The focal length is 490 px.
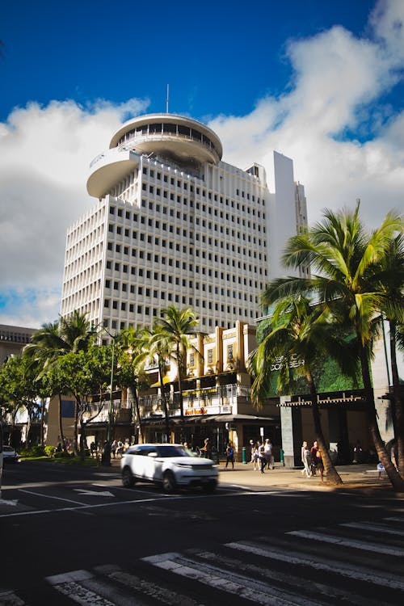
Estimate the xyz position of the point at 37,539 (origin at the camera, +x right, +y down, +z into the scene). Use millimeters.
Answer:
(-2948, 4238, 8789)

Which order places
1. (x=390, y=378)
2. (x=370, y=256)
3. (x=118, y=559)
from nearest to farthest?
(x=118, y=559) < (x=370, y=256) < (x=390, y=378)

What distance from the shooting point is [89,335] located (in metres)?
48.1

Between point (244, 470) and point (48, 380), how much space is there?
20614 millimetres

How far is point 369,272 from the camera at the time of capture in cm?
1841

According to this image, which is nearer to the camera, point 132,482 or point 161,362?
point 132,482

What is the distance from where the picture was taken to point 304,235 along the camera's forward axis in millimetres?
18859

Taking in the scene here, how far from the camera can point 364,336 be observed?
16734mm

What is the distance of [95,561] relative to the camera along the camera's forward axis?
709cm

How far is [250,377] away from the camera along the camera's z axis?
39.6 meters

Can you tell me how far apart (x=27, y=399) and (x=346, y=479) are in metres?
46.6

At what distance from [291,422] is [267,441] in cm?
253

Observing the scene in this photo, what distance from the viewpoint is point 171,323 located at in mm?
38594

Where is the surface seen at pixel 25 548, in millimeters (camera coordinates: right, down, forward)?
(-2901, 4030, 8055)

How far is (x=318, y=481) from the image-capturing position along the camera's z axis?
20.9m

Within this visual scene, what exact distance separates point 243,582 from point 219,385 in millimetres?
34916

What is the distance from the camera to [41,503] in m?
13.9

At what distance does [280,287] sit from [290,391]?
38.0 ft

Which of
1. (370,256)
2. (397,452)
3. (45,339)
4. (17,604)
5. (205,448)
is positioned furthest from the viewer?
(45,339)

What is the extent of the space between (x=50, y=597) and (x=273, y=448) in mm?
35800

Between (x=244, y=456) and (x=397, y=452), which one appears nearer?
(x=397, y=452)

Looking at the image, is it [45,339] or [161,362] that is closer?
[161,362]

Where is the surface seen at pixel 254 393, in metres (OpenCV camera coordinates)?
(2.23, 3.82, 20.61)
